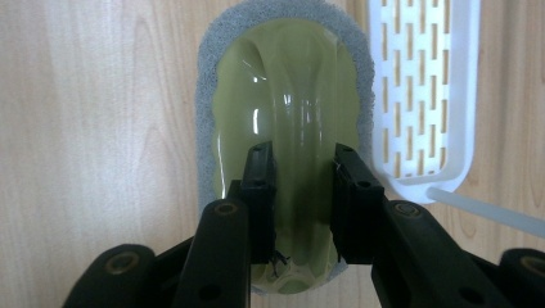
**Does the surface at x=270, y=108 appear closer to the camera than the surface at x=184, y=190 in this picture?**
Yes

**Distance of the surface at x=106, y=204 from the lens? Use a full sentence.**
The surface at x=106, y=204 is at a depth of 0.161 meters.

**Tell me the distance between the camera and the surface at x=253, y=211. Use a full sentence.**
The surface at x=253, y=211 appears at a camera distance of 0.076 meters.

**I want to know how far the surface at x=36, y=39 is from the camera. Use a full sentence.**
The scene depth at the surface at x=36, y=39 is 0.144 meters.

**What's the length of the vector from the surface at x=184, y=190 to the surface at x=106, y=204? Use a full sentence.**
Measured point to point, the surface at x=184, y=190 and the surface at x=106, y=204 are 0.044 meters apart.

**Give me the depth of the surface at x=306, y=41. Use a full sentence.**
Relative to the camera, the surface at x=306, y=41 sits at a depth of 0.089 meters.

